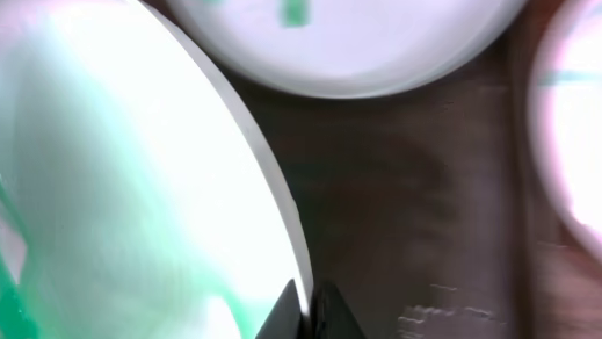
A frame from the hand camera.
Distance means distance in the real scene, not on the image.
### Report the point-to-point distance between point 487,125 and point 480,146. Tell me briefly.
That's roughly 1.2 centimeters.

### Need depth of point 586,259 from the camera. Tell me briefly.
Depth: 18.5 centimeters.

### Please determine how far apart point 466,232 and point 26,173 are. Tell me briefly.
~19.3 centimeters

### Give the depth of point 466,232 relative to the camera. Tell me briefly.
About 19.0 centimeters.

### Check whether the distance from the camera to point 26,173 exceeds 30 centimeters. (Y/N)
N.

